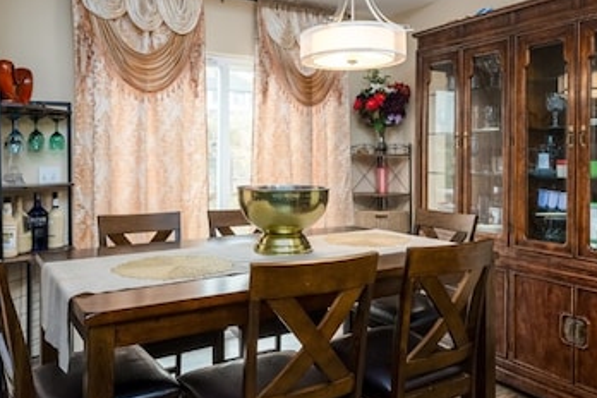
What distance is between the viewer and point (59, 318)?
168 cm

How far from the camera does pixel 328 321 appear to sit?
1539 millimetres

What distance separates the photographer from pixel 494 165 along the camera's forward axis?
3164 millimetres

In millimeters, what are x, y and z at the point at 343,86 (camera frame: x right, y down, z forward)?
(356, -883, 4145)

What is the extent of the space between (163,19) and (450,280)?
2.39 meters

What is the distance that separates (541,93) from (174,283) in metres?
2.27

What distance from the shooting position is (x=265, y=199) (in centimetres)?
200

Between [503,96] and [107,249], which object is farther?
[503,96]

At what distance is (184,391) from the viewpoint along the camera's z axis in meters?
1.77

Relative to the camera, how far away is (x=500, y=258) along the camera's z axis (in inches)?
120

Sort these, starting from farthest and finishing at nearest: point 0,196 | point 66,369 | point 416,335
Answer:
point 0,196, point 416,335, point 66,369

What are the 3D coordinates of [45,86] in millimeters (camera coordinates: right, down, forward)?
(-1496, -669, 3143)

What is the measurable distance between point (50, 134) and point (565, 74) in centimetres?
287

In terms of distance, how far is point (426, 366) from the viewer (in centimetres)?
180

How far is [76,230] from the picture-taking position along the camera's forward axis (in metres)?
3.12

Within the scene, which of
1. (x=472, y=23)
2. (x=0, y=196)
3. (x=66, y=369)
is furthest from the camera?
(x=472, y=23)

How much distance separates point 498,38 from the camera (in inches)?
118

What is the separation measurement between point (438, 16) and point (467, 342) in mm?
2835

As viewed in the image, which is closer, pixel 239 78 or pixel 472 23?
pixel 472 23

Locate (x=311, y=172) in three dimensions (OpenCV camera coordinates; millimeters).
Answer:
(97, -206, 4018)

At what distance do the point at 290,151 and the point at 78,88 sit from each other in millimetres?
1514

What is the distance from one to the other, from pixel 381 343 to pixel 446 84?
1.95 metres

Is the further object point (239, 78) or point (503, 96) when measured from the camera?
point (239, 78)
